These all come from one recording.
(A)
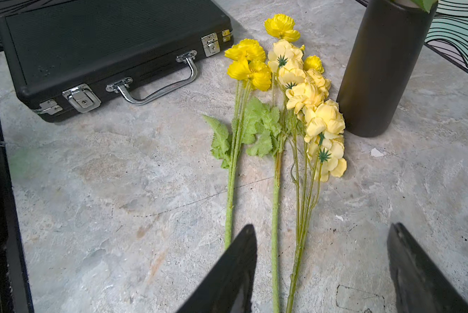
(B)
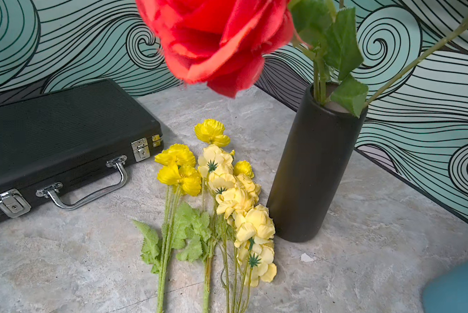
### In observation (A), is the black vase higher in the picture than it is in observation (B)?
yes

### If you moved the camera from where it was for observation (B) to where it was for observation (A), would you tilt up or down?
down

